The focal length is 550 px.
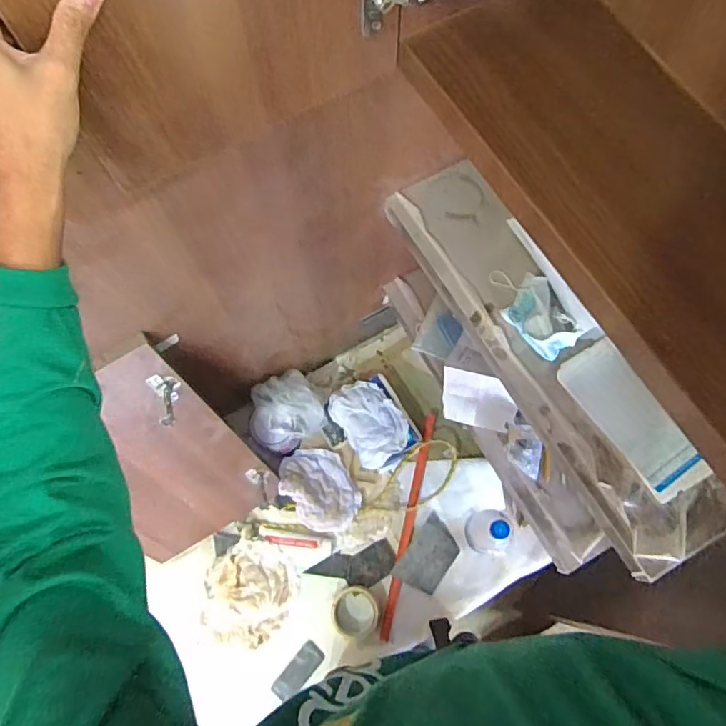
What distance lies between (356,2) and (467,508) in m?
0.954

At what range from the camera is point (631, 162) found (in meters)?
0.519

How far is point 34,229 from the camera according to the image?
36.2 cm

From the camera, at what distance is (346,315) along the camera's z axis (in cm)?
115.1

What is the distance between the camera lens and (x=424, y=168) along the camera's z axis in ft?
2.702

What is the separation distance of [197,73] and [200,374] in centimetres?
61.3

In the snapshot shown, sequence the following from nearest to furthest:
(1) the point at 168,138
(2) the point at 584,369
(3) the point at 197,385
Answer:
(1) the point at 168,138 < (2) the point at 584,369 < (3) the point at 197,385

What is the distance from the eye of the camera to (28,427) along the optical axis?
1.169 ft

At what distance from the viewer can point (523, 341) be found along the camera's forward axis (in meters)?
0.749

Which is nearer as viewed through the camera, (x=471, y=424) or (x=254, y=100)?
(x=254, y=100)

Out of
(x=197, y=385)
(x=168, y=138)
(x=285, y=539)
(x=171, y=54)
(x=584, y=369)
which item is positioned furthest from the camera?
(x=285, y=539)

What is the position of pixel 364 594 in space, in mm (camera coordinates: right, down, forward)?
(2, 468, 1106)

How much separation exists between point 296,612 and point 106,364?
24.48 inches

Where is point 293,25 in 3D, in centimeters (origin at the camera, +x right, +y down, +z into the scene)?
(-6.0, -29.0, 46.9)

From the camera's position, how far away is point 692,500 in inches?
26.50

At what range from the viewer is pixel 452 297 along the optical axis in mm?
784

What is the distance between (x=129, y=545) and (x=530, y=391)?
520mm

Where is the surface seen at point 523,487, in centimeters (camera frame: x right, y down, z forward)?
(28.3, 22.0, 96.3)

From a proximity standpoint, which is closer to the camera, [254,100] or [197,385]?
[254,100]

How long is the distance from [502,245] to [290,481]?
0.632m

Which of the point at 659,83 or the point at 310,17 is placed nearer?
the point at 310,17

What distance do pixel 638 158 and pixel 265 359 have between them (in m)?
0.770

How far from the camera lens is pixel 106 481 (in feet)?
1.293
